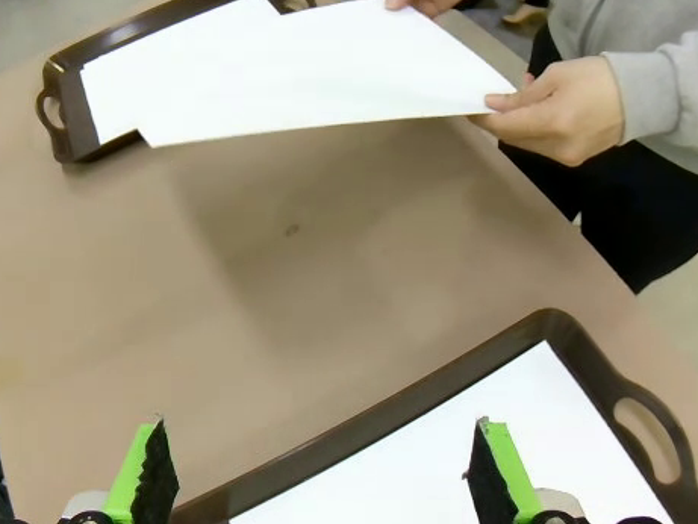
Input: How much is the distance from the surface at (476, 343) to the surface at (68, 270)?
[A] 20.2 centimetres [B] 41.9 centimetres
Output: [B]
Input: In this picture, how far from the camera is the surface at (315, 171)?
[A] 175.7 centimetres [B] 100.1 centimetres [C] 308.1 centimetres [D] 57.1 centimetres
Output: [D]
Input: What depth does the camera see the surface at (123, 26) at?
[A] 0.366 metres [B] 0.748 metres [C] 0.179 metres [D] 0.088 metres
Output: [B]
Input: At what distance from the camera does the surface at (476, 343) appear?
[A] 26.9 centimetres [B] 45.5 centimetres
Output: [B]
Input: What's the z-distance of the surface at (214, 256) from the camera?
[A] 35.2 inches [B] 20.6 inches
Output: [B]
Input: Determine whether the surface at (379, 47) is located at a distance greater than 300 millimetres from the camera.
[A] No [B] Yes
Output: [B]
